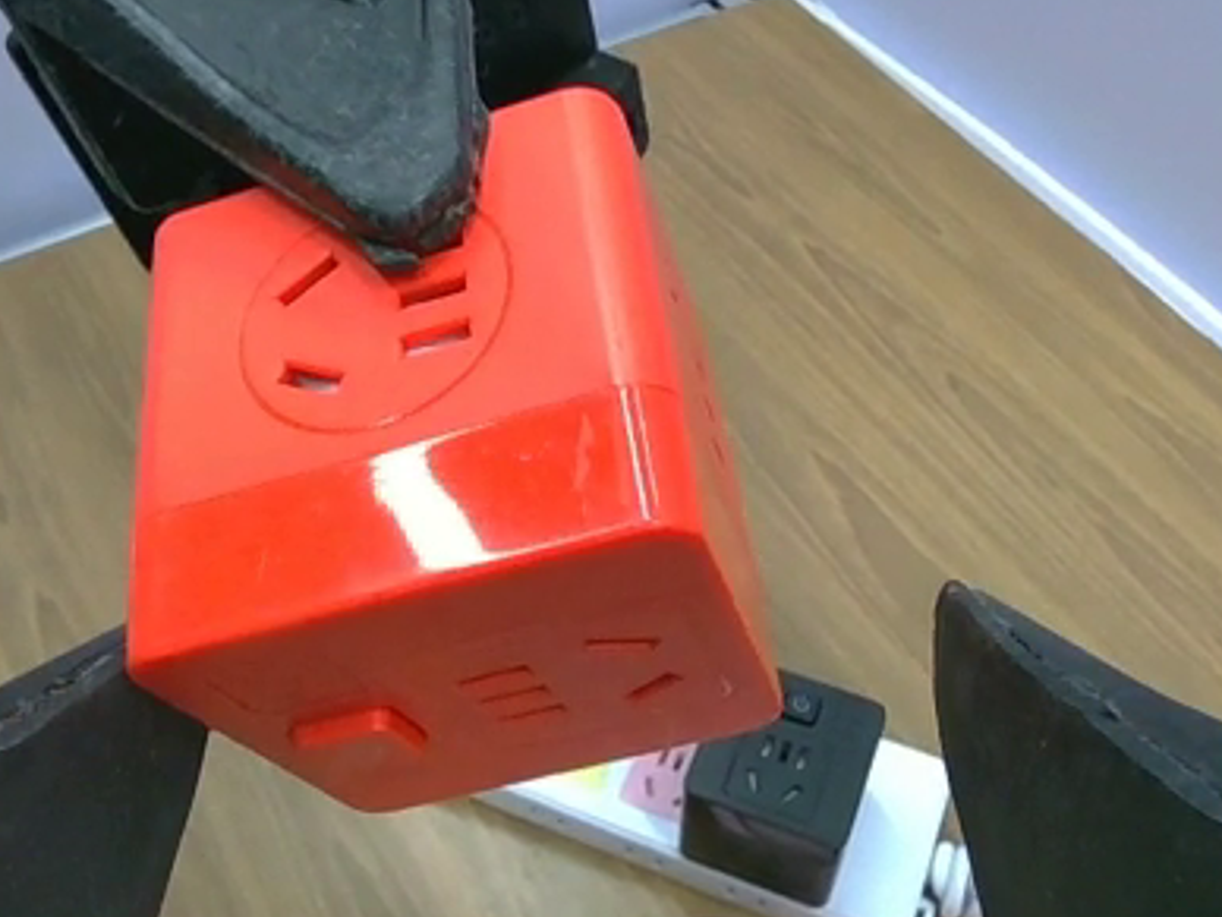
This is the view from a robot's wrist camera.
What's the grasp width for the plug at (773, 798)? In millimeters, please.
58
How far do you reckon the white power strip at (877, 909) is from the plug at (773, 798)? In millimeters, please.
75
